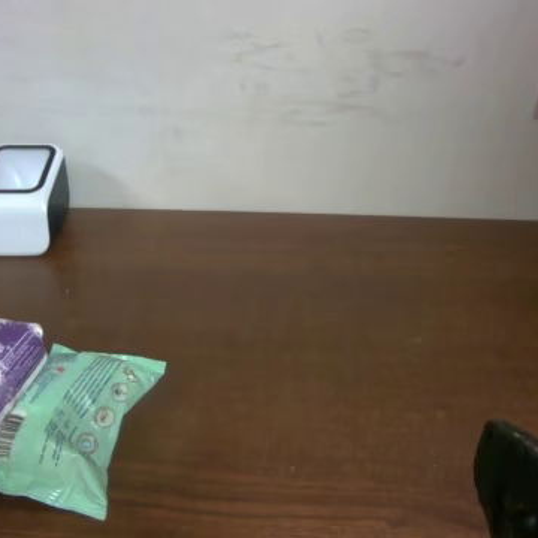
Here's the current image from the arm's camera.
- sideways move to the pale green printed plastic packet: left 92 mm
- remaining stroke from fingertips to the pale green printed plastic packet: 126 mm
